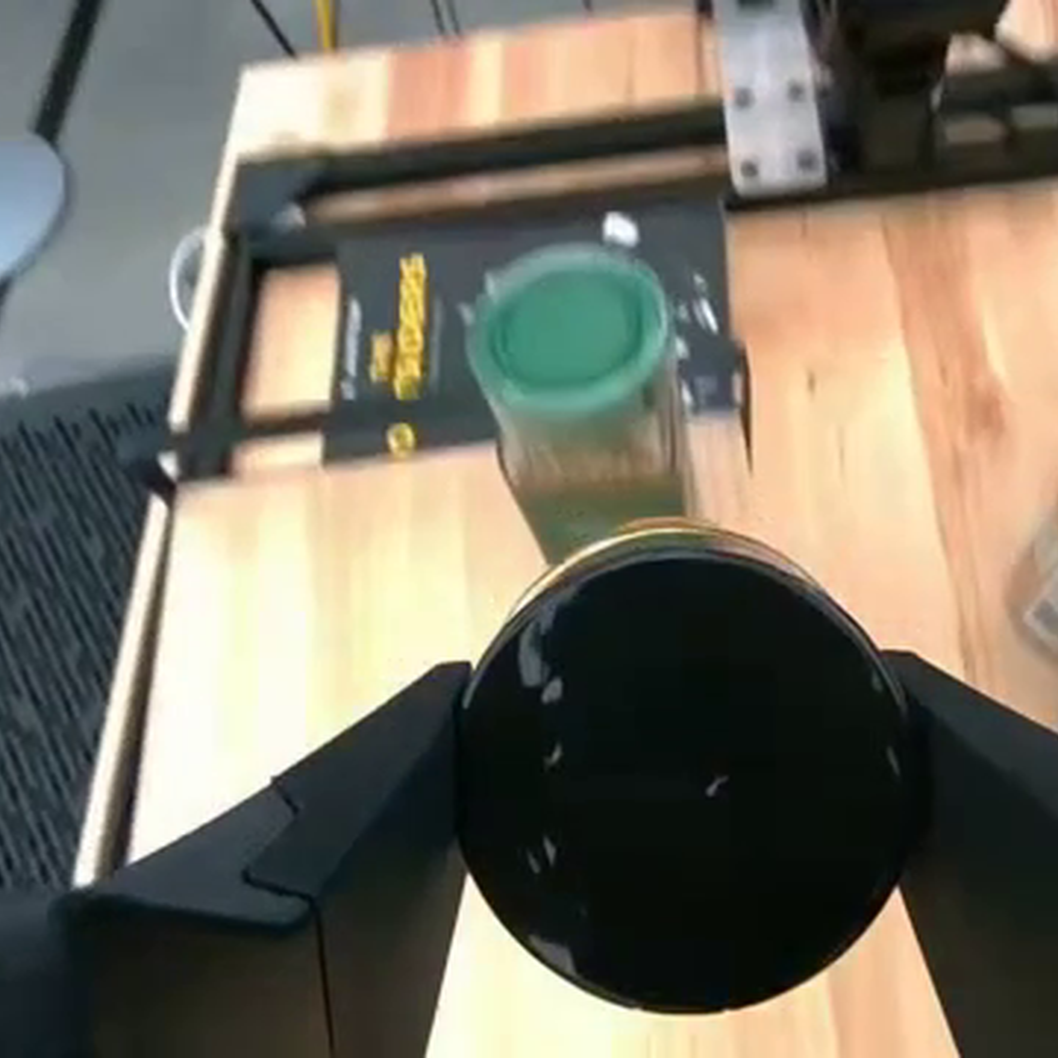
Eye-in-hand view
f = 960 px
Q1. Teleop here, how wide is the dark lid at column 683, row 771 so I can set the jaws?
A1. About 0.043 metres

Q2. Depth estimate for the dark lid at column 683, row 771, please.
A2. About 0.086 metres

